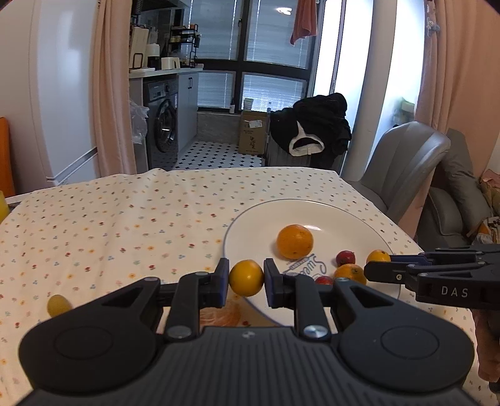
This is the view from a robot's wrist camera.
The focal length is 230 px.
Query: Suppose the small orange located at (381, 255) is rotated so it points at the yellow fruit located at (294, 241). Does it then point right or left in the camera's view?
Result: left
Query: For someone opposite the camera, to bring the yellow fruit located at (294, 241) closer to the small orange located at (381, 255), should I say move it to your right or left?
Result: left
